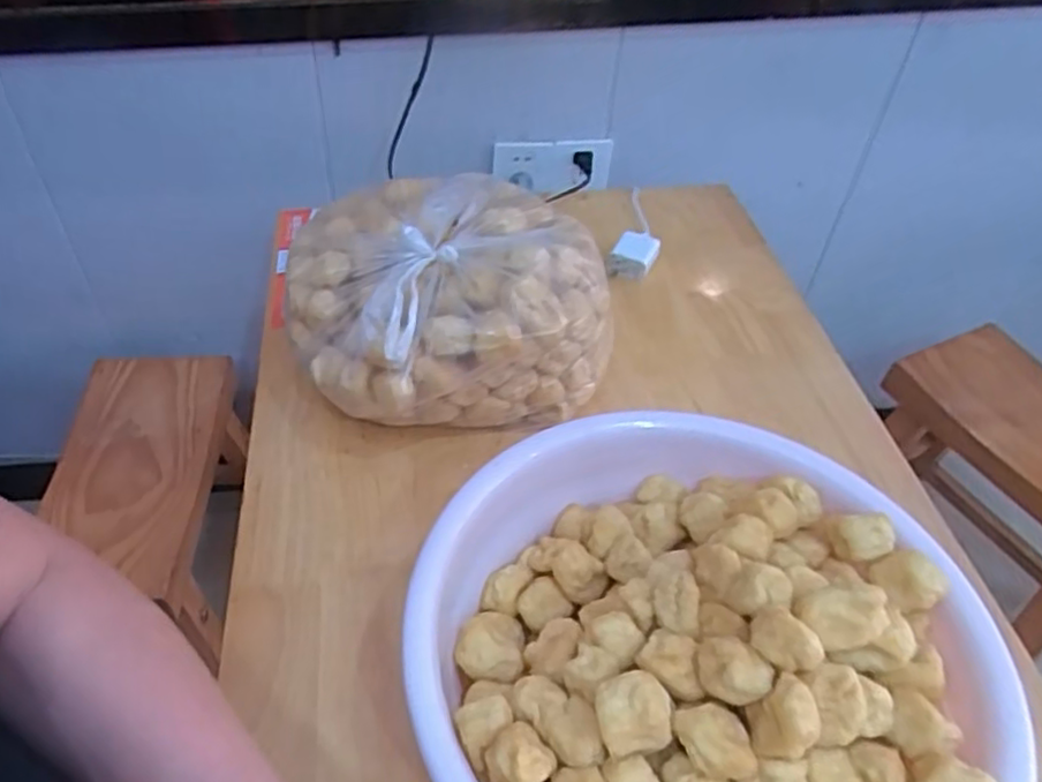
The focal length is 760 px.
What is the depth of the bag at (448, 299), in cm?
70.6
